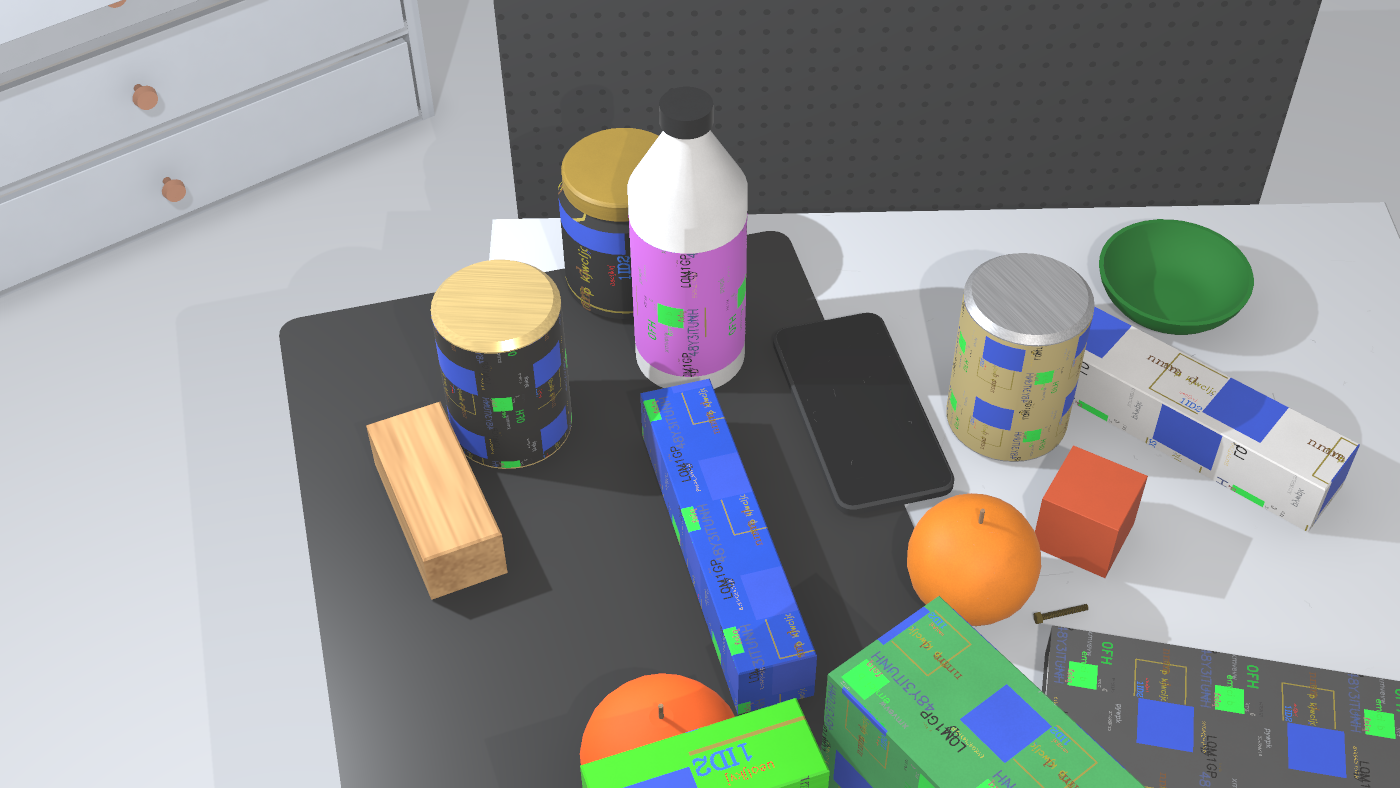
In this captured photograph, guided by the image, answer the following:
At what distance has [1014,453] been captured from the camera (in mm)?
1040

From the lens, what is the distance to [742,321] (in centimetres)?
107.4

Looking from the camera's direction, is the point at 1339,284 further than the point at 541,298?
Yes

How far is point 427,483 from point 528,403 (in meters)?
0.073

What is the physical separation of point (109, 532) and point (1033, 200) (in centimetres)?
100.0

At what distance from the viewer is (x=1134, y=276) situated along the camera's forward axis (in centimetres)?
114.9

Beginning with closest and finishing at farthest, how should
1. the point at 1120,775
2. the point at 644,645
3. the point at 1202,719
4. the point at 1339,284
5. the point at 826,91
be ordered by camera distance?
the point at 1120,775 → the point at 1202,719 → the point at 644,645 → the point at 1339,284 → the point at 826,91

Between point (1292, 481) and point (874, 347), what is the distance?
0.264 metres

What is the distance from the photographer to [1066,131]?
1437 mm

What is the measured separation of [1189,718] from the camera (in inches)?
35.38

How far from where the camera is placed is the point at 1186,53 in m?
1.380

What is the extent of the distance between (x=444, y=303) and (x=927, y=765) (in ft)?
1.444

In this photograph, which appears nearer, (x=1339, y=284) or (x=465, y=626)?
(x=465, y=626)

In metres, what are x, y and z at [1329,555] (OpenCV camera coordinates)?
(0.362, 0.093, 1.004)

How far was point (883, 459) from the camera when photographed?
1.041 metres

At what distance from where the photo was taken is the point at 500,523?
1.021 meters

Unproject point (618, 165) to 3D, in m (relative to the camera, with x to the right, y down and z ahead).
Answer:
(-0.050, -0.141, 1.079)
